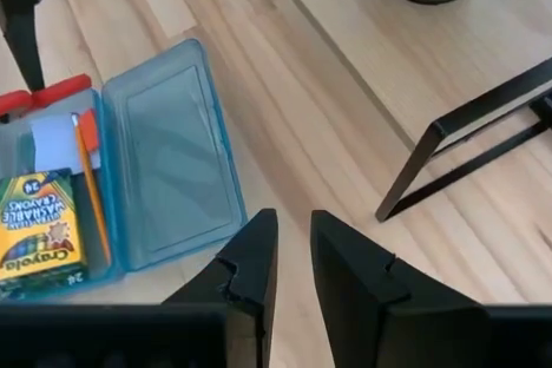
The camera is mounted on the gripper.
**Question:** Would turning the camera left reduce the error in centring the orange pencil seen at 91,184?
**Answer:** yes

**Question:** Which half of the picture would contain the orange pencil seen at 91,184, left or right, after a flip that keeps the left and right edges where they are?
**Answer:** left

**Question:** If this photo were placed immediately to the left of another photo, would the yellow-green crayon box seen at 34,227 be closer to the join than to this photo's outer edge?
**Answer:** no

